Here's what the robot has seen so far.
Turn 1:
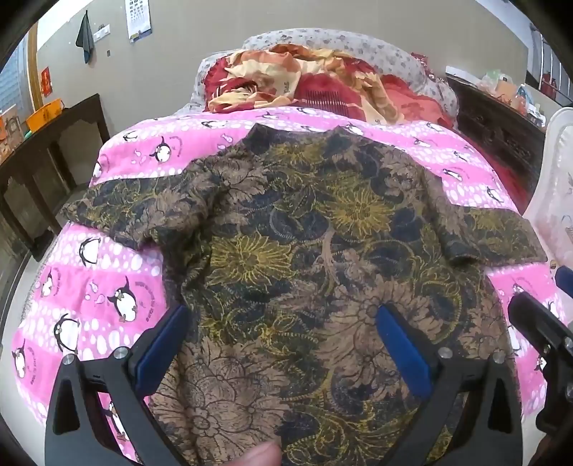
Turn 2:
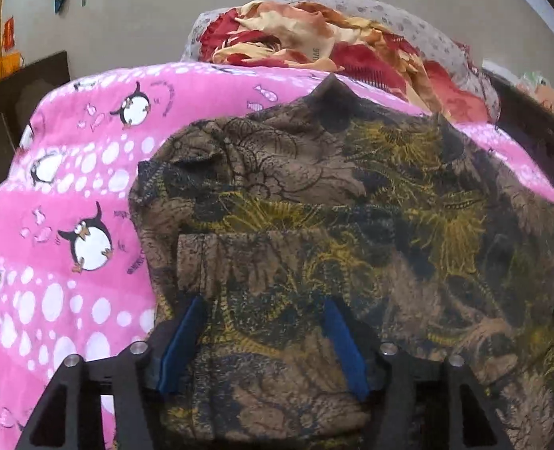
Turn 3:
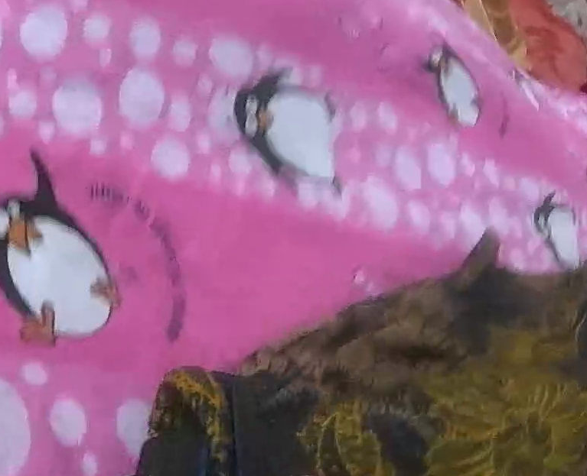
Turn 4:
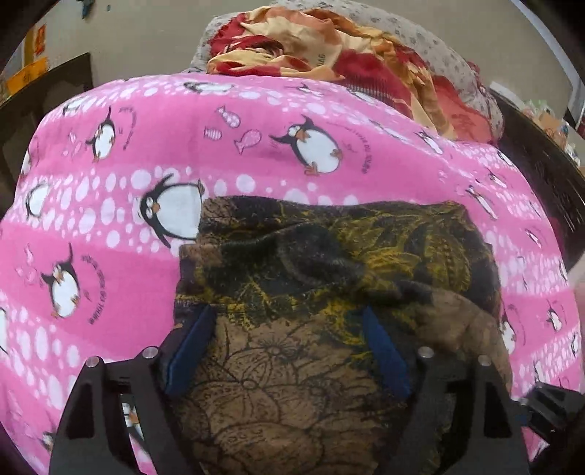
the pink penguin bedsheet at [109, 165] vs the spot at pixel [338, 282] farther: the pink penguin bedsheet at [109, 165]
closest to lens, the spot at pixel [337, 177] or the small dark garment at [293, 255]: the small dark garment at [293, 255]
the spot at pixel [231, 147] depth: 15.0 cm
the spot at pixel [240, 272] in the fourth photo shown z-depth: 11.1 cm
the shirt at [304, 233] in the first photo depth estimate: 26.6 cm
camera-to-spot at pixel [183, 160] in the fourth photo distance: 14.5 cm
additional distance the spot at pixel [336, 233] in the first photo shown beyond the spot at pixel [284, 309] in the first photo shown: 5.7 cm
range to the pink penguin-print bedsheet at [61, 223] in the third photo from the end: 13.1 cm
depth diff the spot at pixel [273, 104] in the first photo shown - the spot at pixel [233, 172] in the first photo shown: 15.9 cm
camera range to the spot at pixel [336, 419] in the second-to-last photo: 12.5 cm
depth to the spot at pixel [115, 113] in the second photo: 18.6 cm
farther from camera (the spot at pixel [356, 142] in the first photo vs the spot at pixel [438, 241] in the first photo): the spot at pixel [356, 142] in the first photo
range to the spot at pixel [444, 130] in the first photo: 45.1 cm
